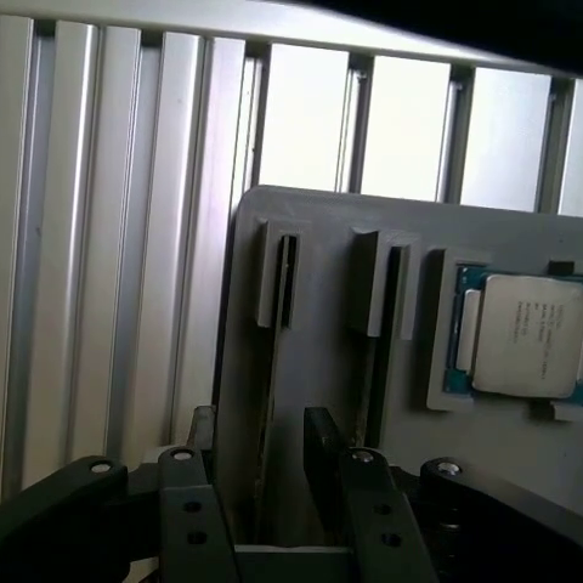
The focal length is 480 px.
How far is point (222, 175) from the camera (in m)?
0.18
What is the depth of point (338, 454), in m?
0.11
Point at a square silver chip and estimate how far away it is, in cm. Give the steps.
Position in the image: (532, 316)
Edge pixels: (521, 396), (538, 277)
Apparent size = √((538 − 521)² + (396 − 277)²) = 120 px
Physical size ≈ 4.2 cm
Depth = focal length × physical size ÷ apparent size = 480 × 4.2 ÷ 120 = 16.8 cm
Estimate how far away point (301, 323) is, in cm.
17.8
